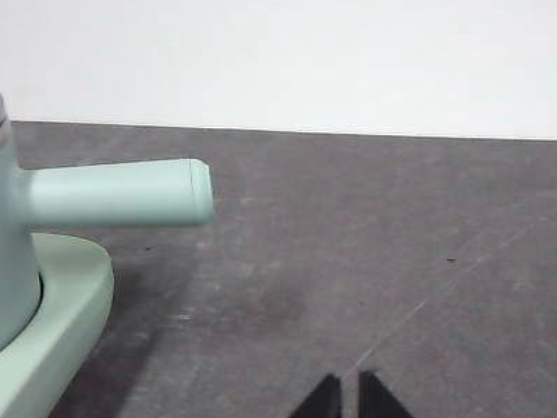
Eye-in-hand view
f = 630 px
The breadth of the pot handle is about 2.7 centimetres.
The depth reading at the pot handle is 27.8 centimetres.
